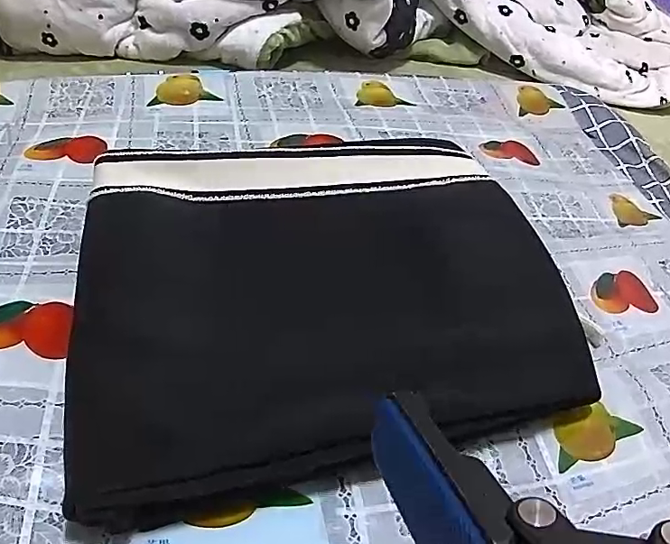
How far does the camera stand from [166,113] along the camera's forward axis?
1.876 ft

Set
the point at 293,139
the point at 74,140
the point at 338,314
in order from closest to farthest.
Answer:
the point at 338,314 < the point at 74,140 < the point at 293,139

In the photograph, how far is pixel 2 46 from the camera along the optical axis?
66.8 cm

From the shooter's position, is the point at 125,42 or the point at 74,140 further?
the point at 125,42

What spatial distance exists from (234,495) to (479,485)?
0.682 ft

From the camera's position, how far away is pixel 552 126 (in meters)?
0.712

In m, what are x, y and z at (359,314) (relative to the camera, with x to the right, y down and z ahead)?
(0.015, 0.026, 0.338)

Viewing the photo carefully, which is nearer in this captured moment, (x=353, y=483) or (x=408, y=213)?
(x=353, y=483)

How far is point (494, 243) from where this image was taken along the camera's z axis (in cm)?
39.9

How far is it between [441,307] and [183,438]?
181 millimetres

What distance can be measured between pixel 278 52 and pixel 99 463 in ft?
2.034

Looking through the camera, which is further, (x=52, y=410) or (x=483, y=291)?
(x=483, y=291)

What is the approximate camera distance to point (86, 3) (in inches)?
24.84

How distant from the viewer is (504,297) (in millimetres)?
369

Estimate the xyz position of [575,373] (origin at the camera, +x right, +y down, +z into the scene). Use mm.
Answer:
(165, 66, 344)

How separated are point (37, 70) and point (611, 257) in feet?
2.425

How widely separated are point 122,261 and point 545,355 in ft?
0.932

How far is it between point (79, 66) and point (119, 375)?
565 millimetres

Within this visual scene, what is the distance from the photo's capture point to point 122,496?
224mm

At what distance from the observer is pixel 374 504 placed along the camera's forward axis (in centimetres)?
27.8

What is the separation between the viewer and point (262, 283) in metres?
0.344

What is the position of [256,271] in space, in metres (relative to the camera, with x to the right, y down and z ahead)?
(-0.050, -0.001, 0.352)

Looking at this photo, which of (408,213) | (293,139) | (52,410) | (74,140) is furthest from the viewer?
(293,139)
